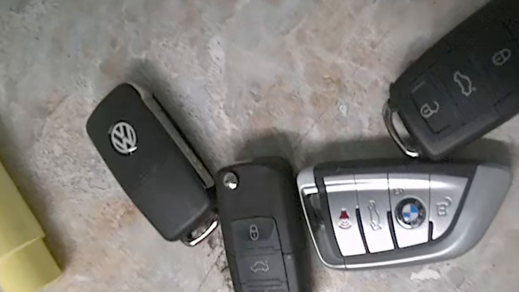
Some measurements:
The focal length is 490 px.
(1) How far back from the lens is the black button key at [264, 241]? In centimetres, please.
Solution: 19.8 cm, roughly.
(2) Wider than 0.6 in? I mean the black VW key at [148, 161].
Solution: Yep.
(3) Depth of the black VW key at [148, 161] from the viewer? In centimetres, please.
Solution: Looks like 20.5 cm.
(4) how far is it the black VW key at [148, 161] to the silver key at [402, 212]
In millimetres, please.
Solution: Close to 106 mm.
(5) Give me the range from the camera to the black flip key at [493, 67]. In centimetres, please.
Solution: That's 16.3 cm.
